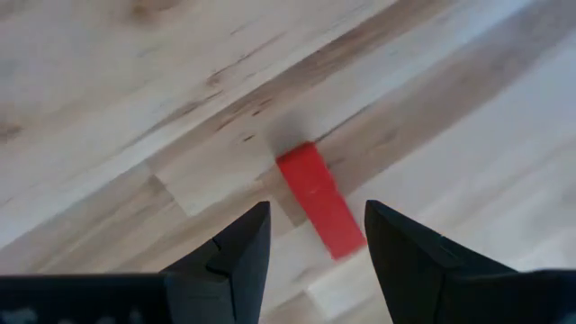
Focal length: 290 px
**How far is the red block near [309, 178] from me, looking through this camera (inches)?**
approx. 6.8 inches

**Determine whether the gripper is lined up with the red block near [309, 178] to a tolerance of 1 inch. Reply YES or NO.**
YES

